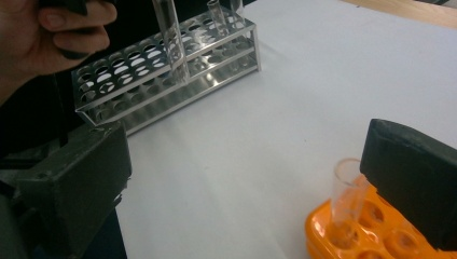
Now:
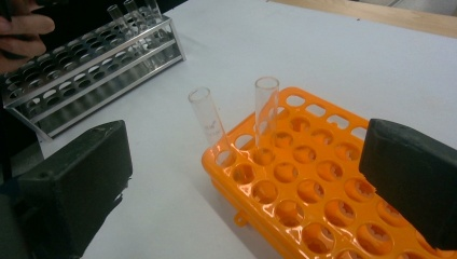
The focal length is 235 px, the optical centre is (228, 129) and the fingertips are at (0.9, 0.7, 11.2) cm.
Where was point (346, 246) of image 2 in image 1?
out of view
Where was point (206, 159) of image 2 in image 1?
[309, 223]
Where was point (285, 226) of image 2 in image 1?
out of view
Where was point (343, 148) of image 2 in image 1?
out of view
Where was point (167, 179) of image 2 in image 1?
[242, 224]
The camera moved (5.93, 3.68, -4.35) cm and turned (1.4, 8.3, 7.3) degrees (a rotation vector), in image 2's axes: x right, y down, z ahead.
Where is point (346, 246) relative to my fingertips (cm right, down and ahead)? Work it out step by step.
Same point in image 1: out of view, so can't triangulate
Depth ≈ 13.7 cm
Right of the camera = (x − centre x) × depth ÷ focal length = (346 − 228) × 13.7 ÷ 235 = 6.9 cm
Down from the camera = (y − centre y) × depth ÷ focal length = (246 − 129) × 13.7 ÷ 235 = 6.8 cm
Offset = (right, down, depth) − fingertips = (6.9, 6.8, 13.7) − (0.9, 0.7, 11.2) = (6.0, 6.1, 2.5) cm
Between the fingers? no
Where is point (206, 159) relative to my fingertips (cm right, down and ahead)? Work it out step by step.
Same point in image 1: (309, 223)
Lens distortion: small
Without the rotation = (309, 223) rotated by (-1.4, -8.3, -7.3) degrees = (284, 217)
Parallax in x = 284 − 206 = 78 px
Pixels from centre = 284 − 228 = 56 px
Depth = (focal length × move right − pixels from centre × move ahead) ÷ parallax = (235 × 5.93 − 56 × (-4.35)) ÷ 78 = (1393.55 − (-243.6)) ÷ 78 = 1637.15 ÷ 78 = 21.0 cm
Right of the camera = (x − centre x) × depth ÷ focal length = (206 − 228) × 21.0 ÷ 235 = -2.0 cm
Down from the camera = (y − centre y) × depth ÷ focal length = (159 − 129) × 21.0 ÷ 235 = 2.7 cm
Offset = (right, down, depth) − fingertips = (-2.0, 2.7, 21.0) − (0.9, 0.7, 11.2) = (-2.9, 2.0, 9.8) cm
Between the fingers? no
